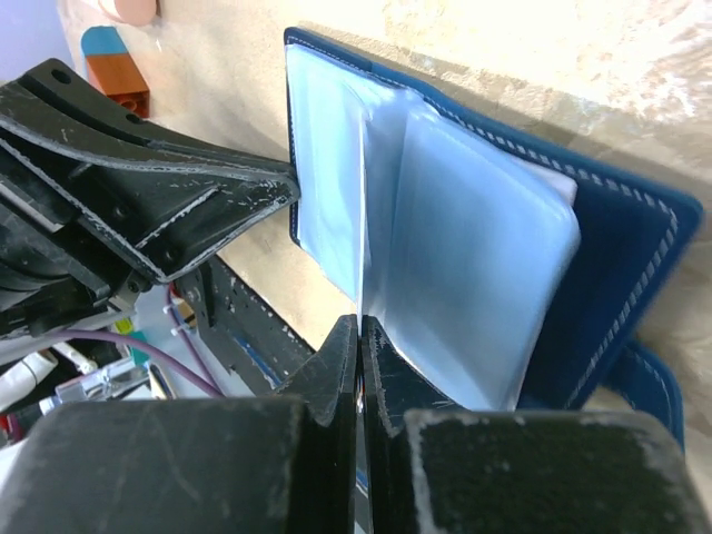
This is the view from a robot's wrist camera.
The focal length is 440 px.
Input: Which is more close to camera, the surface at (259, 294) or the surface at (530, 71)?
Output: surface at (530, 71)
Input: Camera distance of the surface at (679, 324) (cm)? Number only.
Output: 10.6
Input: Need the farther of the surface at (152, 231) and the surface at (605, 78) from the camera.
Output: surface at (152, 231)
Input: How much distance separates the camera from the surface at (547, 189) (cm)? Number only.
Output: 9.9
